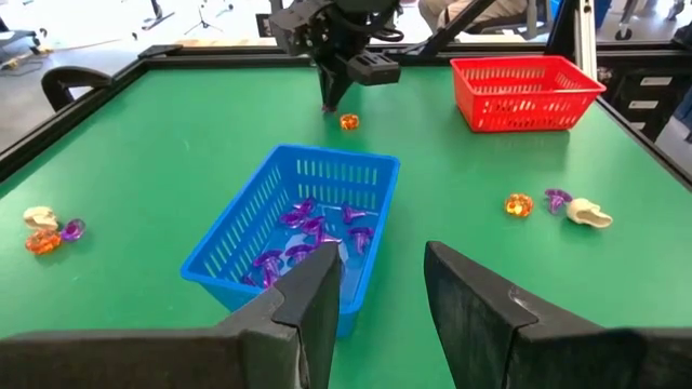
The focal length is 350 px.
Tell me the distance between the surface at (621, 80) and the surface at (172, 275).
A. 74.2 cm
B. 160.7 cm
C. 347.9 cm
A
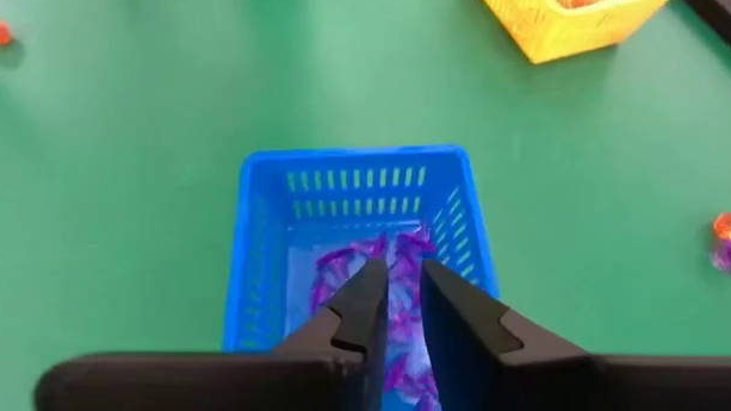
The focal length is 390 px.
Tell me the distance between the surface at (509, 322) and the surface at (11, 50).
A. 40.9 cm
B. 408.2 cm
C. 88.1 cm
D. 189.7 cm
A
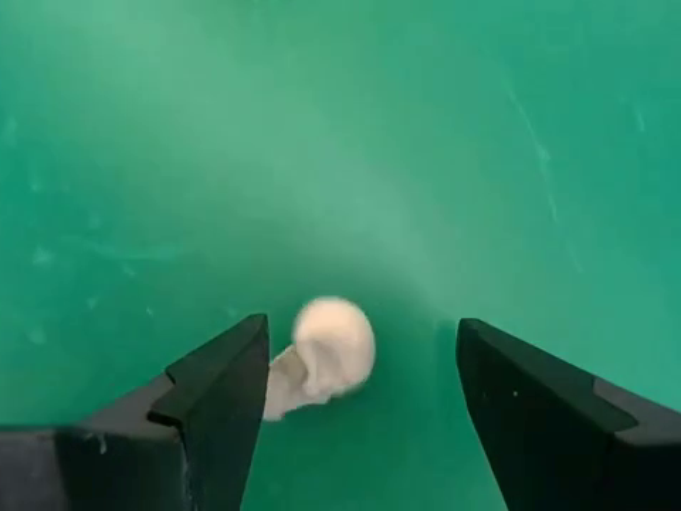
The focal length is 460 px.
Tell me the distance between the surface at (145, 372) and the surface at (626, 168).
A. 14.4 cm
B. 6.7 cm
A
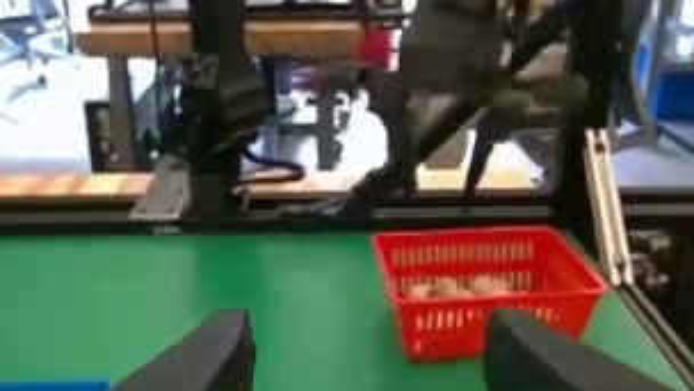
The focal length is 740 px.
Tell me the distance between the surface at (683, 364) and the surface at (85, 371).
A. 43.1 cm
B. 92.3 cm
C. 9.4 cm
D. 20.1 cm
A
